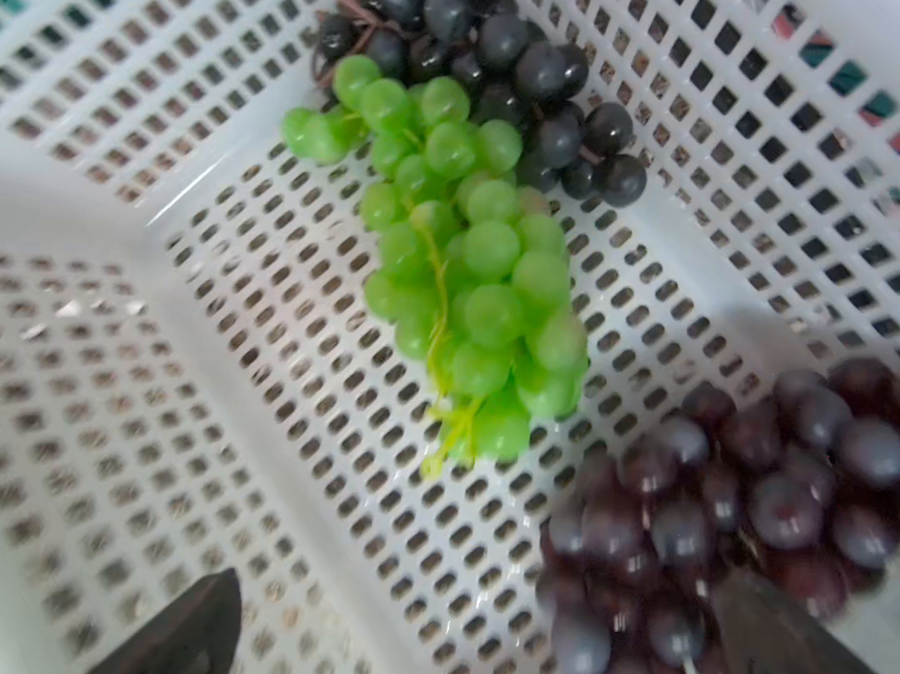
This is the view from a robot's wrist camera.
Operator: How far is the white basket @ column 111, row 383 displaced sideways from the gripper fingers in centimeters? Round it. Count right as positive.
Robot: -14
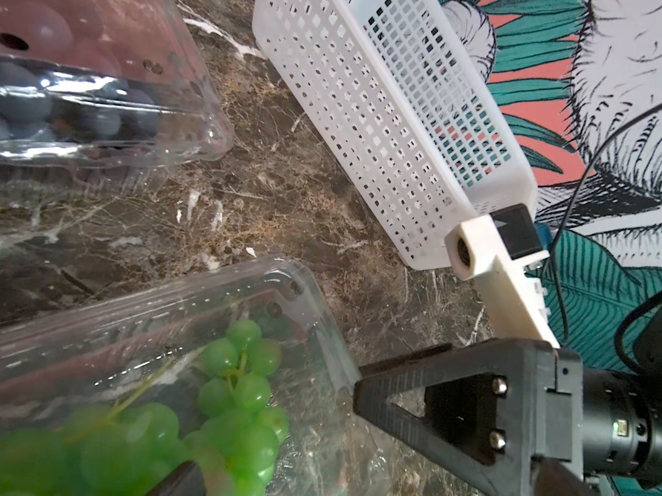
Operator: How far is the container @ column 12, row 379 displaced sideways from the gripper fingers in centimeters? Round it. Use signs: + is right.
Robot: -15
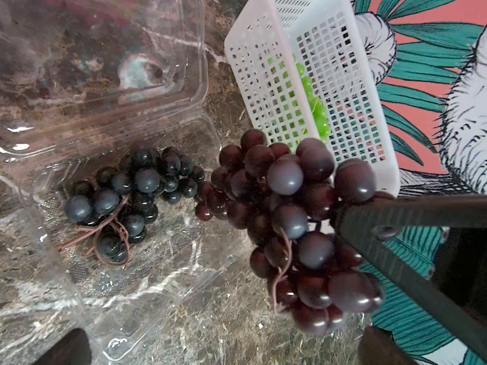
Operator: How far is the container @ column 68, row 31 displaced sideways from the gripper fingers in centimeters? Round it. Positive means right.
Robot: -13
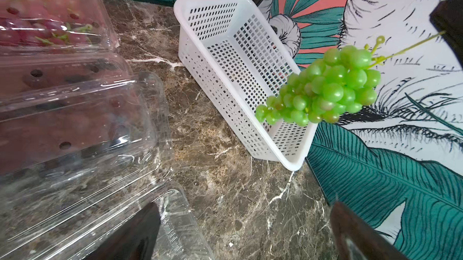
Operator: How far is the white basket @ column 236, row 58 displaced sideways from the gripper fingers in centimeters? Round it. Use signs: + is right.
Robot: -2
